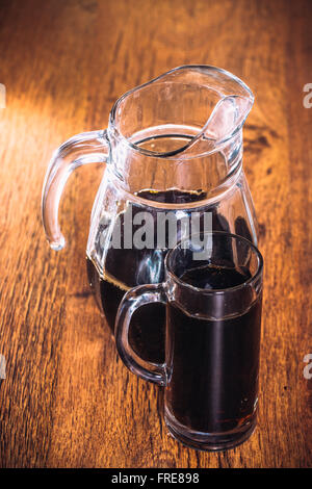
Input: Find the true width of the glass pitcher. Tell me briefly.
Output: Looks like 15.6 cm.
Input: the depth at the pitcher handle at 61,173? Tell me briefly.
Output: It's roughly 81.0 cm from the lens.
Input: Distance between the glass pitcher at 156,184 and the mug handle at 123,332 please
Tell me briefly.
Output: Looks like 10.8 cm.
